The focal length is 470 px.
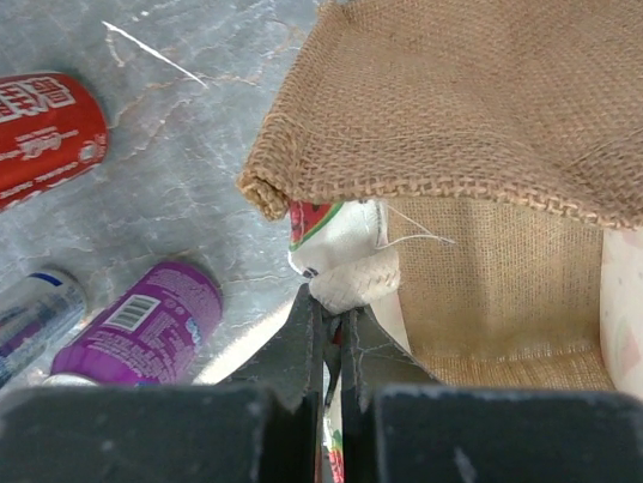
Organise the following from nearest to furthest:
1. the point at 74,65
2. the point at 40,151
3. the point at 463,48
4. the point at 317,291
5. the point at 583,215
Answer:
the point at 583,215
the point at 317,291
the point at 463,48
the point at 40,151
the point at 74,65

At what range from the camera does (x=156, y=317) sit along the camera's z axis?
284 mm

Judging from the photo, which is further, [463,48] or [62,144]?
[62,144]

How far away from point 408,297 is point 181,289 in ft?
0.485

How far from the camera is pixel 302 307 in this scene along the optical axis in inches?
4.69

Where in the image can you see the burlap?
(520, 138)

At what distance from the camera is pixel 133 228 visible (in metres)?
0.336

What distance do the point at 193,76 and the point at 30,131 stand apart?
0.294 ft

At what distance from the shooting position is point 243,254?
1.057ft

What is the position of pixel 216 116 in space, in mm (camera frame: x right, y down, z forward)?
(-63, -74, 282)

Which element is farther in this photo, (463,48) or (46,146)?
(46,146)

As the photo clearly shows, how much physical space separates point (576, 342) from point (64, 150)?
31.2 cm

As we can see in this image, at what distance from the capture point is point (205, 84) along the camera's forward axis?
275 mm

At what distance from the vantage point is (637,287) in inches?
8.13

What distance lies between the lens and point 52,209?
1.138ft

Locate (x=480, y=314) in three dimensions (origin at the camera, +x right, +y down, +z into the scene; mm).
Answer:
(96, 44, 276)

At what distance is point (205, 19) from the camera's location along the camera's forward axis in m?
0.258

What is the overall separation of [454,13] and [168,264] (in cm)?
23.9
